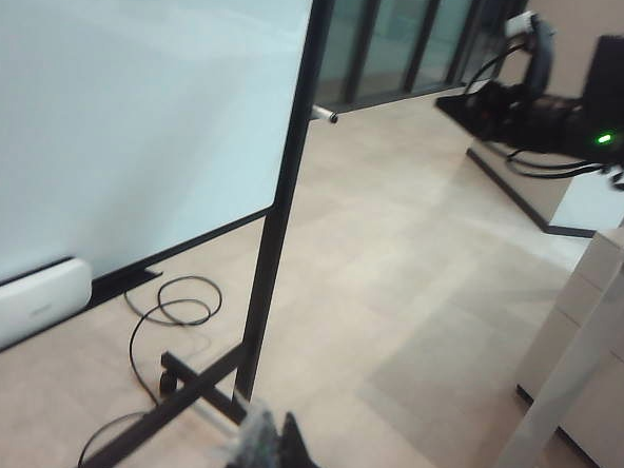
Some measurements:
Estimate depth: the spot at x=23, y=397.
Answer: 1.21 m.
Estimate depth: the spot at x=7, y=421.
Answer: 1.15 m.
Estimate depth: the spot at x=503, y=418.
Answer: 1.43 m.
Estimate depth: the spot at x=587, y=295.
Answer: 1.28 m.
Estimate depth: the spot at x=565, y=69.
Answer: 2.74 m.
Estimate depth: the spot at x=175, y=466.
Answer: 1.13 m.
